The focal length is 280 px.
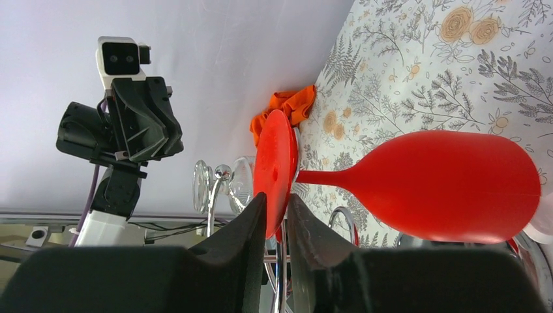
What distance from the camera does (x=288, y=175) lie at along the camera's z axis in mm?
135

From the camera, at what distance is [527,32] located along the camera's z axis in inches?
10.34

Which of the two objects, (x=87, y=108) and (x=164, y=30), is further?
(x=164, y=30)

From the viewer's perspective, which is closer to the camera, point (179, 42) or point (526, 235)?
point (526, 235)

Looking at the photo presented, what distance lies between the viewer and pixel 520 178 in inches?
6.05

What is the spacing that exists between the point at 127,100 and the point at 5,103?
444 millimetres

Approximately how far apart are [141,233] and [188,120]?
1.355 ft

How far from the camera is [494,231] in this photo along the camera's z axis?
156 millimetres

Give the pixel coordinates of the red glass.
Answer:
(450, 186)

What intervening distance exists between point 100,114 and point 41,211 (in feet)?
1.915

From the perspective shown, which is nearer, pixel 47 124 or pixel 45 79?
pixel 45 79

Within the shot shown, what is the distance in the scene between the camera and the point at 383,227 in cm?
40.0

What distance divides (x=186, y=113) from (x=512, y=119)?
59.1cm

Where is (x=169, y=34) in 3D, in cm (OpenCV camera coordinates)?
(-20.9, -23.9, 53.3)

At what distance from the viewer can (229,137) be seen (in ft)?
2.387

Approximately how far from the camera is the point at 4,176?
66.3cm

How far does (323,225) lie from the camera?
94 mm

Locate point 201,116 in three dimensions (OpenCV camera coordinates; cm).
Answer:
(-18.4, -10.3, 66.9)
